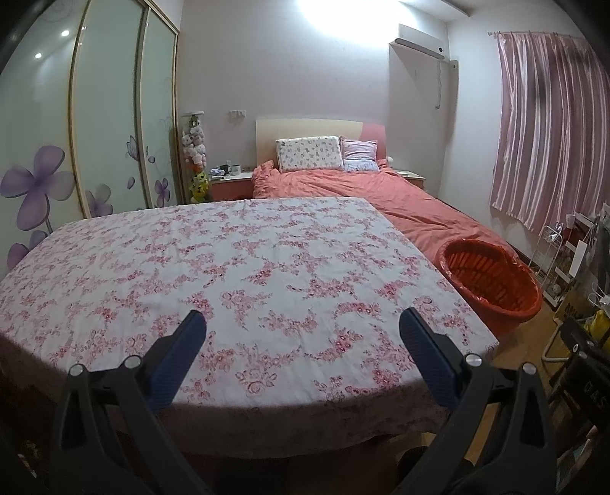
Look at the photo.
Estimate how far from the lens the spot at pixel <197, 152> is. 6.7 ft
Which of the floral tablecloth at <229, 267> and the spot at pixel <299, 101> is the camera farther from? the spot at pixel <299, 101>
Along the viewing direction, how far away is the spot at pixel <136, 106>? 3.8 ft
is the camera less than 2 ft away from the spot at pixel <281, 336>
(yes/no) yes
